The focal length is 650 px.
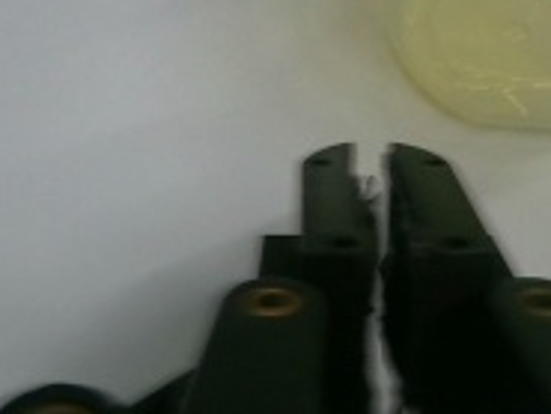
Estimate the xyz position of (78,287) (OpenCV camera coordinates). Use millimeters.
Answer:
(-40, 16, 136)

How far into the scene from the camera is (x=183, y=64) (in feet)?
0.55

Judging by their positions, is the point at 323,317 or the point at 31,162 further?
the point at 31,162

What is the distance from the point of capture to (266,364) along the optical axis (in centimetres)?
6.3

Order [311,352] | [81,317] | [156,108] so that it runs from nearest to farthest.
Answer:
[311,352]
[81,317]
[156,108]

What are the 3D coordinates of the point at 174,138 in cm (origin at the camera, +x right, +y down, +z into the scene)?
(-2.4, -1.6, 15.5)

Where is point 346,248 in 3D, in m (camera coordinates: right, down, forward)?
(0.009, 0.005, 0.078)

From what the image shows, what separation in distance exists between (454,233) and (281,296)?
2.3 cm

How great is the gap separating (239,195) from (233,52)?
1.74 inches

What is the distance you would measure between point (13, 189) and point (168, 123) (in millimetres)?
38

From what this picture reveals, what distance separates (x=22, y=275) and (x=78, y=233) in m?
0.01

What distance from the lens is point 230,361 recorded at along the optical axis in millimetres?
63

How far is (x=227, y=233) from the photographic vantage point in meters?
0.14

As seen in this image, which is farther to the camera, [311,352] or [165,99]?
[165,99]

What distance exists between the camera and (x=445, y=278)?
0.248 ft

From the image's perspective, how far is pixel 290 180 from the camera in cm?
15.0

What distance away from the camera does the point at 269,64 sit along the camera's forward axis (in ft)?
0.55

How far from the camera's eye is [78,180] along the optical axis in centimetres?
14.9

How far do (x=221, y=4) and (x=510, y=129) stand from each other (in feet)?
0.28

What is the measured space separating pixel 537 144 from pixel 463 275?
0.314ft

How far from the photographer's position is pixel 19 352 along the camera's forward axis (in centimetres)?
12.9

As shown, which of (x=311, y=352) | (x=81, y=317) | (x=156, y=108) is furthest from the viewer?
(x=156, y=108)
